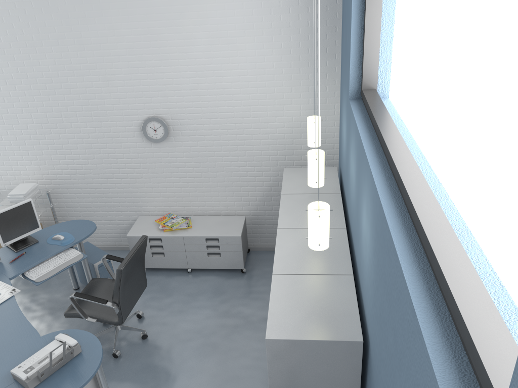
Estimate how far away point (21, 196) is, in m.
4.89
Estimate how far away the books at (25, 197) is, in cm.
490.5
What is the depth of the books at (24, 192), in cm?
489.5
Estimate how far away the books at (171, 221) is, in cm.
488.3
